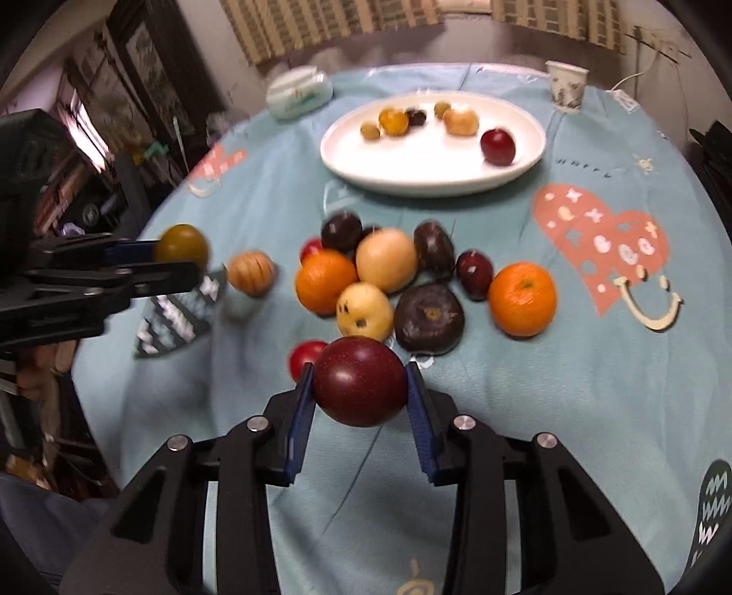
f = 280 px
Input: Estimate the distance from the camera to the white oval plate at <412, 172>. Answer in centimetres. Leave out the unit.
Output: 26.3
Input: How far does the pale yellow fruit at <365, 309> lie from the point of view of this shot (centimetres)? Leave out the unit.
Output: 16.6
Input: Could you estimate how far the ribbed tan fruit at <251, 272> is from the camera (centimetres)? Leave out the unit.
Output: 21.7
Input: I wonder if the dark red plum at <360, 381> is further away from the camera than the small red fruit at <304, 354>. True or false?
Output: False
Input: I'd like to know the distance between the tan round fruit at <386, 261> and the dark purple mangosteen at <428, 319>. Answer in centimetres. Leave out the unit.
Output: 4.6
